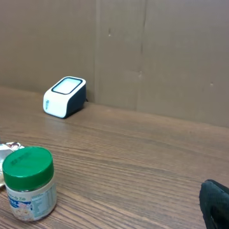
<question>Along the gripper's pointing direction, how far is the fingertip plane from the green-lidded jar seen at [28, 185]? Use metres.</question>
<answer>It's 0.123 m.</answer>
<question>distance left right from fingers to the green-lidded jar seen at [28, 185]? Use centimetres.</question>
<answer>9.2 cm to the left or so.</answer>
